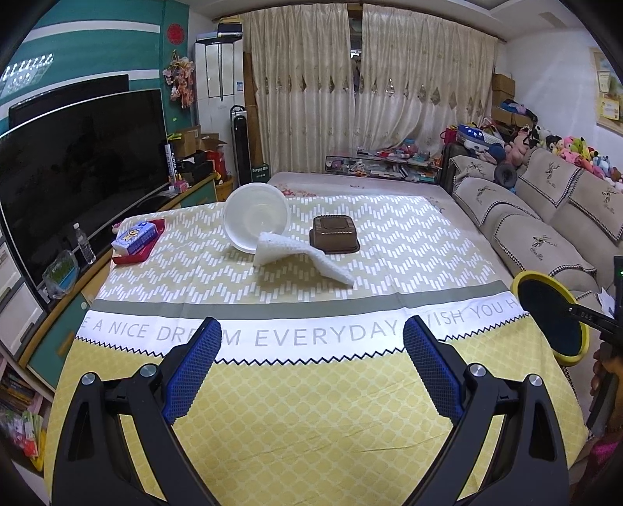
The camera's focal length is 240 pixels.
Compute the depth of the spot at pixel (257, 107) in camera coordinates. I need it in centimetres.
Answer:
~238.6 cm.
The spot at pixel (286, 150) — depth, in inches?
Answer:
~105.8 in.
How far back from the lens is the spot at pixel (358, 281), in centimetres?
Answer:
~28.2 cm.
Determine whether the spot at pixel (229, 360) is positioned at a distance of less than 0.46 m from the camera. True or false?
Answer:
True.
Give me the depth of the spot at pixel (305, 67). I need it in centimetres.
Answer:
~207.5 cm.
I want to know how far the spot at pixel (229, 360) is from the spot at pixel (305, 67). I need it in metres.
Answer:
~2.907 m.
